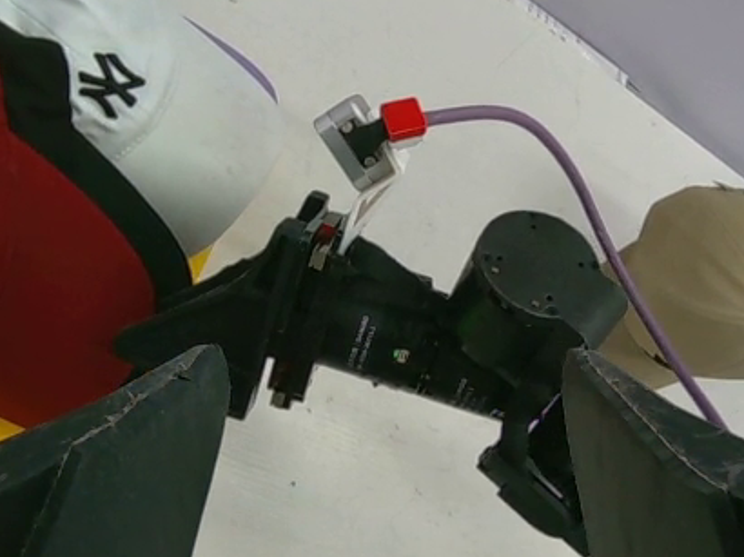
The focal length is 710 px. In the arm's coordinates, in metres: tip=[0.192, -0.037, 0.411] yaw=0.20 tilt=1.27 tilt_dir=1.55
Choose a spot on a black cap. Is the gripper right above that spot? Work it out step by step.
Black cap: pixel (66, 142)
Where the gripper would land: (65, 462)
Error right in the picture ~ -0.044 m
Error up in the picture ~ 0.159 m
Picture right, in the arm's axes = (cos(yaw), sin(yaw)) = (cos(0.20), sin(0.20)) = (0.980, 0.199)
Picture up, in the arm's axes = (-sin(yaw), cos(yaw)) = (-0.199, 0.980)
Move = error right * picture right + error up * picture up = -0.044 * (0.980, 0.199) + 0.159 * (-0.199, 0.980) = (-0.075, 0.147) m
Goal = tip + move = (0.192, -0.037) + (-0.075, 0.147) = (0.117, 0.110) m
Length of the move = sqrt((-0.075)**2 + 0.147**2) = 0.165 m
Lined up (within 0.02 m)? 0.165 >= 0.02, so no
